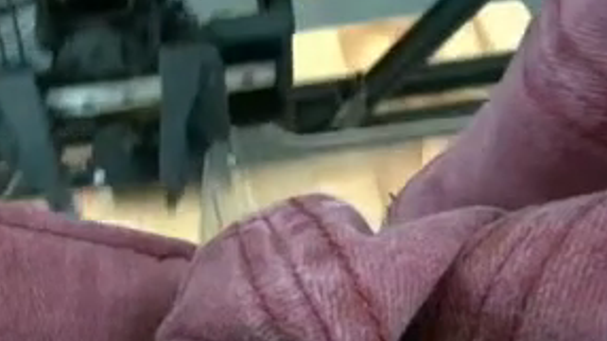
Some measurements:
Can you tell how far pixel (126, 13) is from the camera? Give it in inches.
roughly 13.6 in

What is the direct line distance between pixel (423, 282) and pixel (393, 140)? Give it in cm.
roughly 48.6 cm

